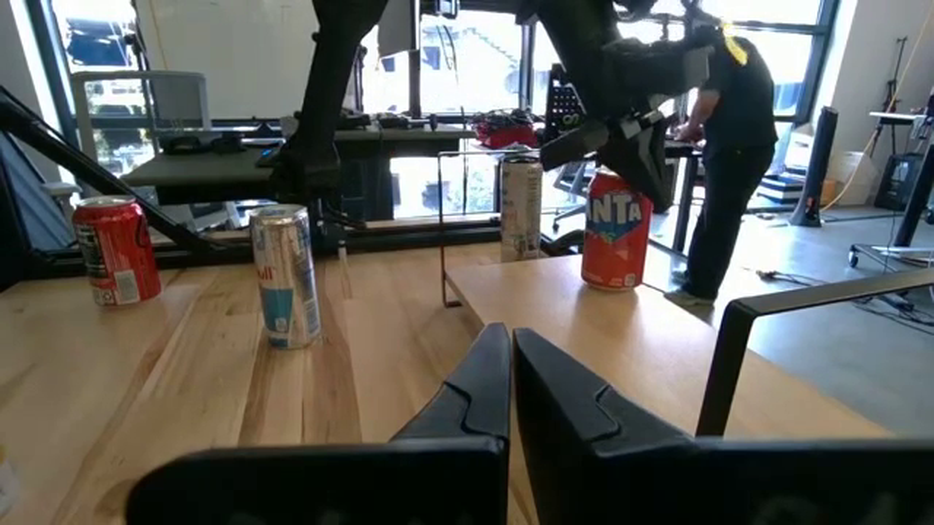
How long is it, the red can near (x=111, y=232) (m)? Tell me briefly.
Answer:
Probably 0.119 meters.
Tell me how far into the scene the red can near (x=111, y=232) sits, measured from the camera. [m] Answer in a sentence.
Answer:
It's about 0.511 meters away.
